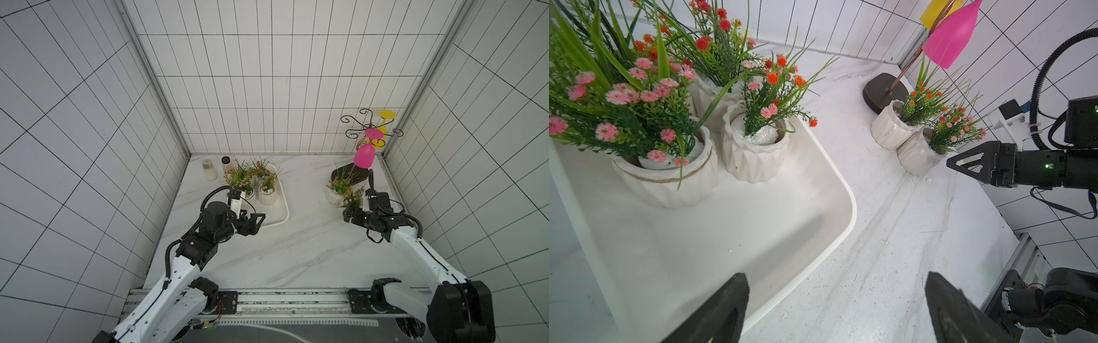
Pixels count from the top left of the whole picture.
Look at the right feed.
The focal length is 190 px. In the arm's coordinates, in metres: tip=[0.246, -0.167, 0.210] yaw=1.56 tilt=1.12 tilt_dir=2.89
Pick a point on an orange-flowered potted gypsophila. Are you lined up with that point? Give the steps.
Orange-flowered potted gypsophila: at (891, 130)
Where the gripper would land if lowered straight down: (777, 296)
Offset right in the image ≈ 0.214 m
Offset up in the image ≈ 0.313 m
Image right, in the arm's axes = (cos(yaw), sin(yaw)) = (cos(1.56), sin(1.56)) = (0.011, 1.000)
Image up, in the arm's axes = (-sin(yaw), cos(yaw)) = (-1.000, 0.011)
Move = offset right × image right + offset up × image up = 0.214 × (0.011, 1.000) + 0.313 × (-1.000, 0.011) = (-0.311, 0.217) m
New position = tip + move = (0.246, -0.167) + (-0.311, 0.217) = (-0.065, 0.050) m
Distance to move = √((-0.311)² + 0.217²) = 0.379 m
Lined up (within 0.02 m)? 0.379 ≥ 0.02, so no
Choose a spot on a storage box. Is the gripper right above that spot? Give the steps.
Storage box: at (845, 213)
Where the gripper would land if lowered straight down: (777, 296)
Offset right in the image ≈ 0.085 m
Offset up in the image ≈ 0.099 m
Image right, in the arm's axes = (cos(yaw), sin(yaw)) = (cos(1.56), sin(1.56)) = (0.011, 1.000)
Image up, in the arm's axes = (-sin(yaw), cos(yaw)) = (-1.000, 0.011)
Move = offset right × image right + offset up × image up = 0.085 × (0.011, 1.000) + 0.099 × (-1.000, 0.011) = (-0.098, 0.086) m
New position = tip + move = (0.246, -0.167) + (-0.098, 0.086) = (0.148, -0.081) m
Distance to move = √((-0.098)² + 0.086²) = 0.130 m
Lined up (within 0.02 m)? 0.130 ≥ 0.02, so no
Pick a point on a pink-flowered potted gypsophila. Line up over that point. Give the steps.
Pink-flowered potted gypsophila: at (915, 156)
Where the gripper would land if lowered straight down: (777, 296)
Offset right in the image ≈ 0.282 m
Offset up in the image ≈ 0.271 m
Image right, in the arm's axes = (cos(yaw), sin(yaw)) = (cos(1.56), sin(1.56)) = (0.011, 1.000)
Image up, in the arm's axes = (-sin(yaw), cos(yaw)) = (-1.000, 0.011)
Move = offset right × image right + offset up × image up = 0.282 × (0.011, 1.000) + 0.271 × (-1.000, 0.011) = (-0.268, 0.285) m
New position = tip + move = (0.246, -0.167) + (-0.268, 0.285) = (-0.022, 0.118) m
Distance to move = √((-0.268)² + 0.285²) = 0.391 m
Lined up before the move (within 0.02 m)? 0.391 ≥ 0.02, so no
